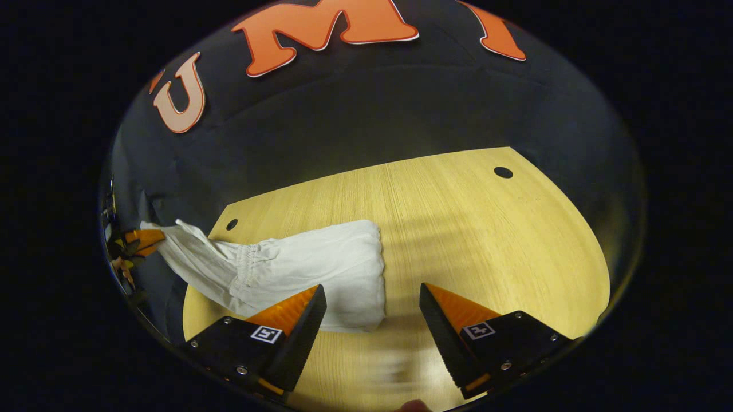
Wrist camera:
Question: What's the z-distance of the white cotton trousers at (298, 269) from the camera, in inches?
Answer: 11 inches.

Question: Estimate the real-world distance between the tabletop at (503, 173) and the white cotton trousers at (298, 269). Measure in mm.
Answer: 536 millimetres.

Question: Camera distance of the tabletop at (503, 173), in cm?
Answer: 37 centimetres.

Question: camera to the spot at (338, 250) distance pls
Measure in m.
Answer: 0.30 metres.

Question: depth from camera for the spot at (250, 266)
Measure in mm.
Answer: 320 millimetres.

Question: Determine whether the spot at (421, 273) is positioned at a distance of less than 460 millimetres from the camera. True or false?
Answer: True.

